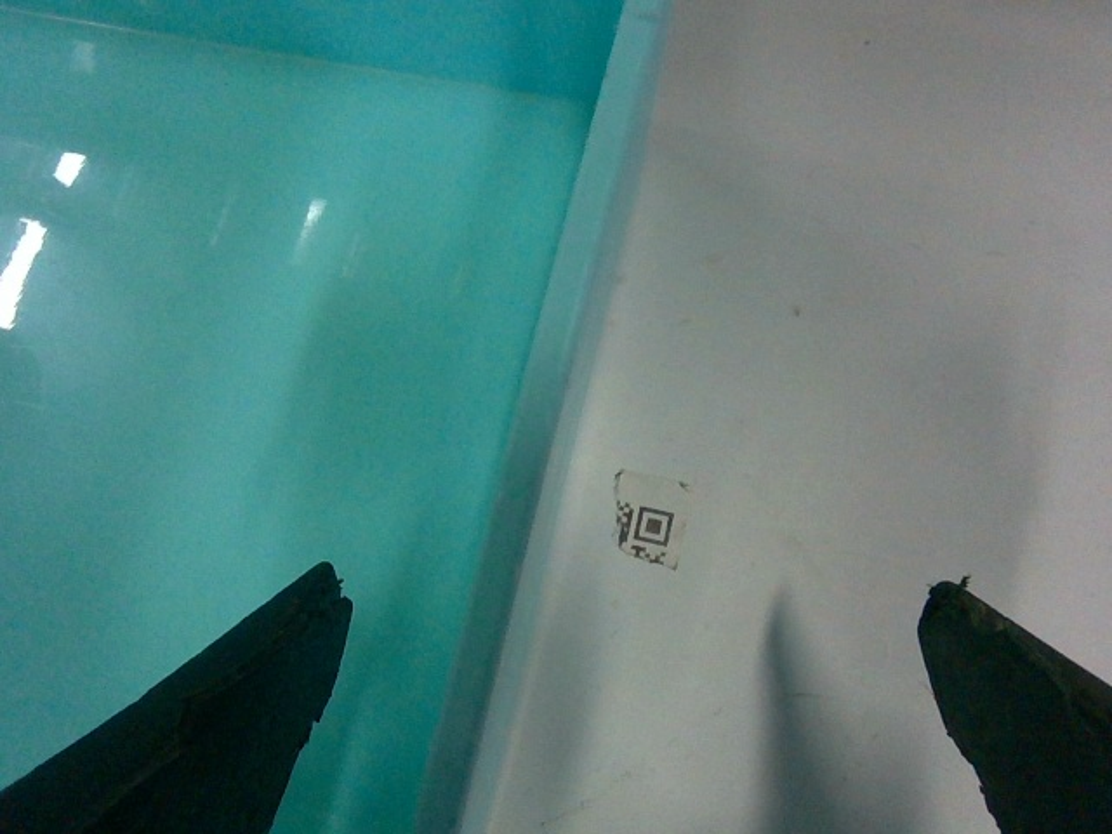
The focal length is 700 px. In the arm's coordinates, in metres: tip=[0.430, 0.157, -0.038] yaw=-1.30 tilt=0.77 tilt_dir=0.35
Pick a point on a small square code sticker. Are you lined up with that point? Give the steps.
Small square code sticker: at (652, 518)
Going straight down, the gripper lands at: (630, 598)
Error right in the picture ≈ 0.005 m
Error up in the picture ≈ 0.018 m
Picture right, in the arm's axes = (cos(yaw), sin(yaw)) = (cos(-1.30), sin(-1.30)) = (0.267, -0.964)
Picture up, in the arm's axes = (-sin(yaw), cos(yaw)) = (0.964, 0.267)
Move = error right × picture right + error up × picture up = 0.005 × (0.267, -0.964) + 0.018 × (0.964, 0.267) = (0.019, 0.000) m
Target = tip + move = (0.430, 0.157) + (0.019, 0.000) = (0.449, 0.157) m
Length of the move = √(0.019² + 0.000²) = 0.019 m
Lined up (within 0.02 m)? 0.019 < 0.02, so yes
